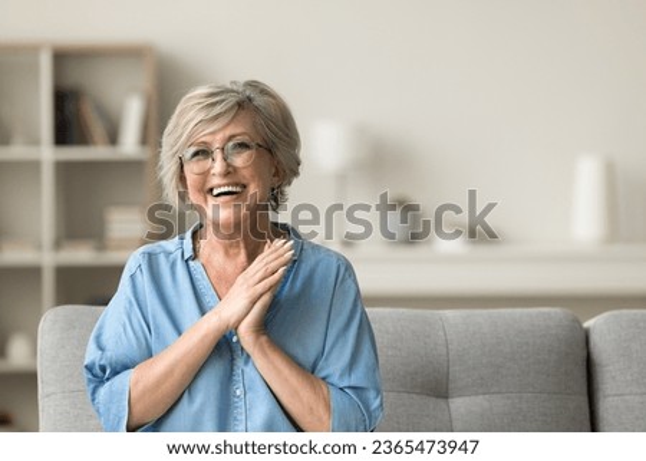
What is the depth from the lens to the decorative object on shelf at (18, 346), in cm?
1058.0
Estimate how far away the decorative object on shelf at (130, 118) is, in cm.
1058.0
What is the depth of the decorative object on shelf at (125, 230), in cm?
1058.7
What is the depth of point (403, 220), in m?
11.055
